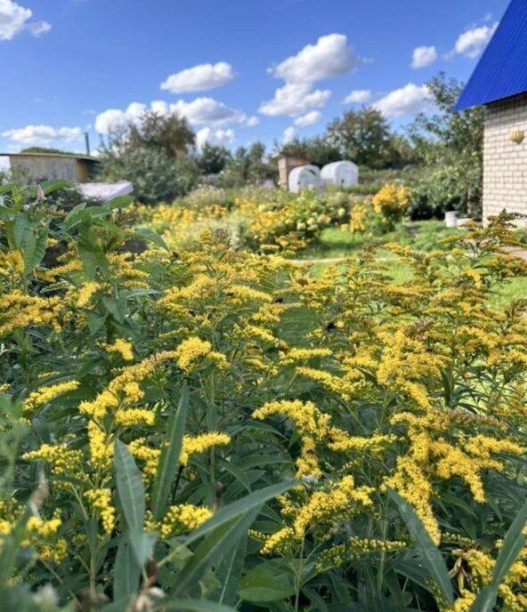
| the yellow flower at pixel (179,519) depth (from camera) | 81 cm |
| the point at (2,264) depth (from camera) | 100 cm |
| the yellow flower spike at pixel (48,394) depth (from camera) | 88 cm |
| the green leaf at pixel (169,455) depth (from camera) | 81 cm |
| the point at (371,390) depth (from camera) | 94 cm |
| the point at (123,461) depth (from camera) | 81 cm |
